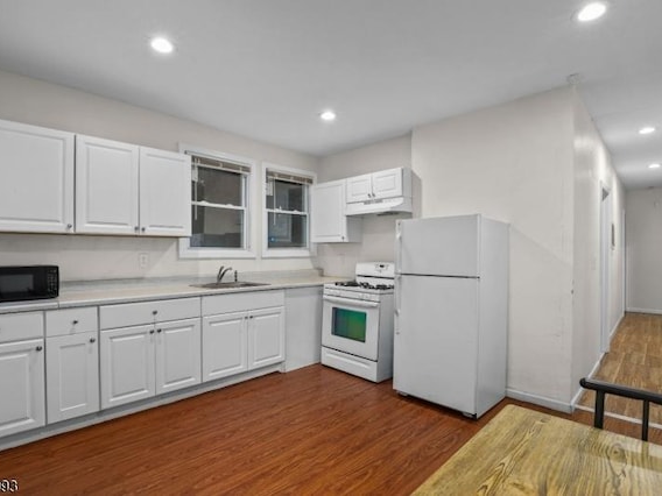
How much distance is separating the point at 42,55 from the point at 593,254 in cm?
497

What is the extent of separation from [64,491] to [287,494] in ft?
3.89

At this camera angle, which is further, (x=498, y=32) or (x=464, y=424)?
(x=464, y=424)

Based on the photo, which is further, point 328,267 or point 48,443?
point 328,267

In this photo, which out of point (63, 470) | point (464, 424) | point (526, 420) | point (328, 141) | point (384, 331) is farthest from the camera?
point (328, 141)

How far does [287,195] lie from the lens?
16.1 ft

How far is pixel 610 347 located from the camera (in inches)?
194

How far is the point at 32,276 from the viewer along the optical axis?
2.52 metres

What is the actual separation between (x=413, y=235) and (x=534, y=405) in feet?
5.62

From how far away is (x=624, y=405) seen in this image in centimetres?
310

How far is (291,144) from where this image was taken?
462cm

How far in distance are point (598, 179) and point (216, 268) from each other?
4215 mm

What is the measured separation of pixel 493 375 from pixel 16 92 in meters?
4.35

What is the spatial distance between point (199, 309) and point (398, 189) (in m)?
2.30

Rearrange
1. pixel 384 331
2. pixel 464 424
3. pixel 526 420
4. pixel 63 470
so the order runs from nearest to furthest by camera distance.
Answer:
1. pixel 526 420
2. pixel 63 470
3. pixel 464 424
4. pixel 384 331

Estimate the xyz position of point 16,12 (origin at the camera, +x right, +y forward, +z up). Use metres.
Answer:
(-1.78, 2.05, 1.34)

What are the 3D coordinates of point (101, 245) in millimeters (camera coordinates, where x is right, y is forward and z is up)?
(-1997, 3168, 26)

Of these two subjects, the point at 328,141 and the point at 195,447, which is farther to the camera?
the point at 328,141

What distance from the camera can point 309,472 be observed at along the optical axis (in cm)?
215

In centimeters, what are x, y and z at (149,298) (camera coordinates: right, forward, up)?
(-142, 286, -40)

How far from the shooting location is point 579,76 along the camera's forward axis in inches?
109

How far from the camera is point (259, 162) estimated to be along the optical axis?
4464 millimetres

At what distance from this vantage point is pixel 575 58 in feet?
8.33
